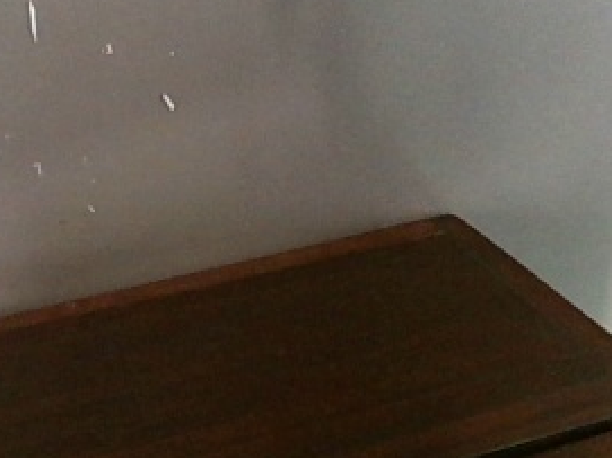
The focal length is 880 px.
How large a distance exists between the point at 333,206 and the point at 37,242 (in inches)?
3.97

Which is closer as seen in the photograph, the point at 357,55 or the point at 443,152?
the point at 357,55

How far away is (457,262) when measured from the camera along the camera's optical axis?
0.982 ft

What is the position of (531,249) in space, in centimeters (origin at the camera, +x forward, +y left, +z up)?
(35.0, -8.4, -0.8)

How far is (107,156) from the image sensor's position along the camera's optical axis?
262 mm

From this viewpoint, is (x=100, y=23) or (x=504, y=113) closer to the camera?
(x=100, y=23)

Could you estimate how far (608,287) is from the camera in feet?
1.24

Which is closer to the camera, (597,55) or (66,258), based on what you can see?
(66,258)

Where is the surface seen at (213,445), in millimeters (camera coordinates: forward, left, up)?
(223, 24, -56)

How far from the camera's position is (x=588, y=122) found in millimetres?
334

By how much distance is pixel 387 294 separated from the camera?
0.28 metres

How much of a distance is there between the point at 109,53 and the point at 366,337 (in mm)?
112

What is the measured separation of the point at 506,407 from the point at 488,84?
0.388ft

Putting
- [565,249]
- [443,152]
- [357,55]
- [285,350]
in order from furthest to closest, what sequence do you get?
[565,249], [443,152], [357,55], [285,350]

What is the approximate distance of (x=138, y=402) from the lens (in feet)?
0.78

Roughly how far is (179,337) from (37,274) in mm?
50

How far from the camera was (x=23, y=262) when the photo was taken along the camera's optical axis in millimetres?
265

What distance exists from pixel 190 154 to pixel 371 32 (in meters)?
0.07

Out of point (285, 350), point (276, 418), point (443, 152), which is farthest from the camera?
point (443, 152)

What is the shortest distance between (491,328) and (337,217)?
6.6cm

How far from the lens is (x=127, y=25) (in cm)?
24.7

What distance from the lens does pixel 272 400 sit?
0.24 meters

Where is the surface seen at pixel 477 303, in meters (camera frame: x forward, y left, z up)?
(0.280, -0.051, -0.023)
